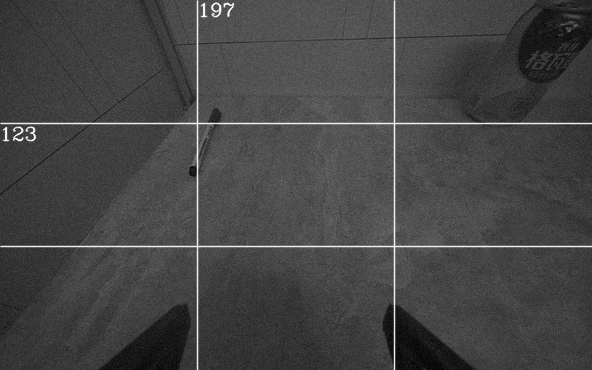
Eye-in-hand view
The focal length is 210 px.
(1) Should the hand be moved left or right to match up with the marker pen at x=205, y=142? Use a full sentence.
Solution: In the photo, the marker pen at x=205, y=142 is found to the left of the gripper.
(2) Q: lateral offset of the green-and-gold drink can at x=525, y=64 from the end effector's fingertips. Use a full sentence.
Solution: Laterally, the green-and-gold drink can at x=525, y=64 lies away from the gripper tips by 27.0 cm right.
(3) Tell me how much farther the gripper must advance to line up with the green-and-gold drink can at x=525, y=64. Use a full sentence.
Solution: In the pointing direction, the distance still to close between the jaws and the green-and-gold drink can at x=525, y=64 is 20.3 cm.
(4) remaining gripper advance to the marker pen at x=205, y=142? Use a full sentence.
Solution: Measured along the approach axis, the fingertips are short of the marker pen at x=205, y=142 by 23.4 cm.
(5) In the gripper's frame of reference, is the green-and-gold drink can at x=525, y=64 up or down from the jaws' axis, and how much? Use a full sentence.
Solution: According to the wrist camera, the green-and-gold drink can at x=525, y=64 sits relative to the claw's center line at 10.8 cm up.
